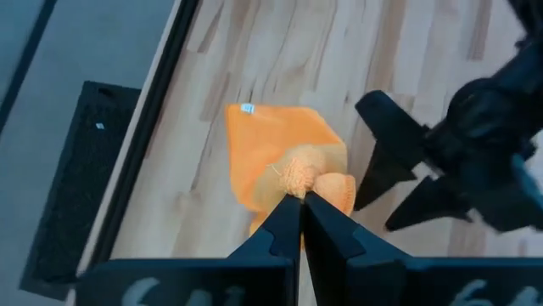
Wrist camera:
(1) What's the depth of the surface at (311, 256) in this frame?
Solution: 87 millimeters.
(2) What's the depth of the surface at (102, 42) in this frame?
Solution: 1456 millimeters.
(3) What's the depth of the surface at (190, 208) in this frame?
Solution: 435 millimeters.
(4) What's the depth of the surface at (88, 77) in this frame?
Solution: 1427 millimeters.
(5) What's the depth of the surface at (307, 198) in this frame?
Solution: 97 millimeters.
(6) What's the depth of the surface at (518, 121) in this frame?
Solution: 205 millimeters.
